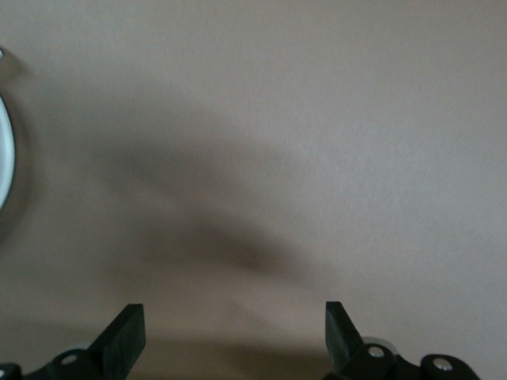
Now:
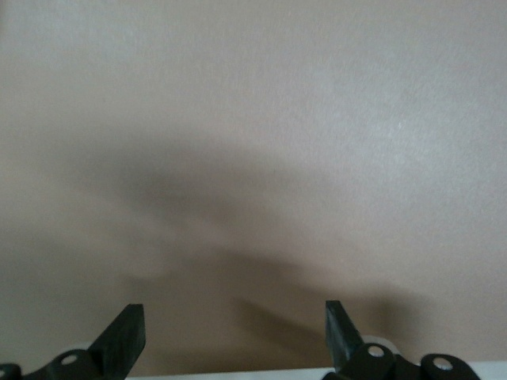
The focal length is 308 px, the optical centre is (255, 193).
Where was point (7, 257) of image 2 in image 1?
out of view
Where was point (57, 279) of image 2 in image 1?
out of view
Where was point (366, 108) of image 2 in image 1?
hidden
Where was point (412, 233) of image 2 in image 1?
out of view
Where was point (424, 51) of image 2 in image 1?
[392, 302]
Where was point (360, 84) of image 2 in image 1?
hidden
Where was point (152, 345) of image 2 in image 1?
out of view
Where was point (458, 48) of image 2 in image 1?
[418, 304]
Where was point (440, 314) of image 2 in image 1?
out of view
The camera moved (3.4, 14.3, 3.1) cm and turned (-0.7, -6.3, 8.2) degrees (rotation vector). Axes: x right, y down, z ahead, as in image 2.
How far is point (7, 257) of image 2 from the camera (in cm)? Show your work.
In image 1: out of view, so can't triangulate
Depth: about 22.3 cm
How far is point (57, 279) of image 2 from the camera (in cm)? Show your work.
In image 1: out of view, so can't triangulate
Depth: about 22.2 cm
